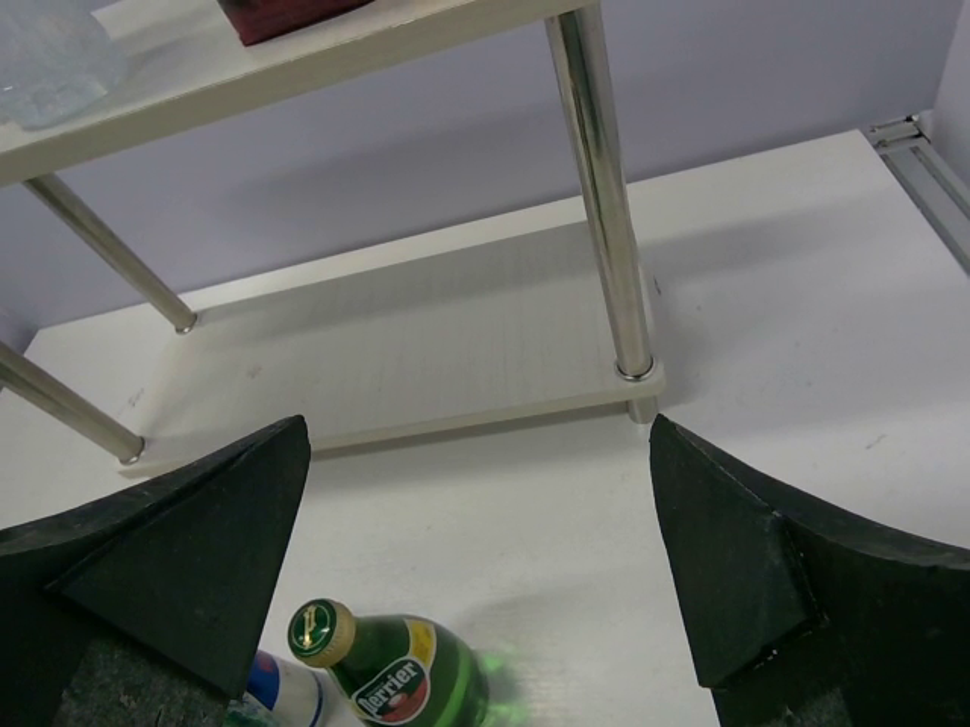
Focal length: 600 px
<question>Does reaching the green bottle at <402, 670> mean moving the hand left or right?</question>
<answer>left</answer>
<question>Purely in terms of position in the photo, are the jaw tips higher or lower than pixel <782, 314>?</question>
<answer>lower</answer>
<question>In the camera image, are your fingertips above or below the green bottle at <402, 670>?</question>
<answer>above</answer>
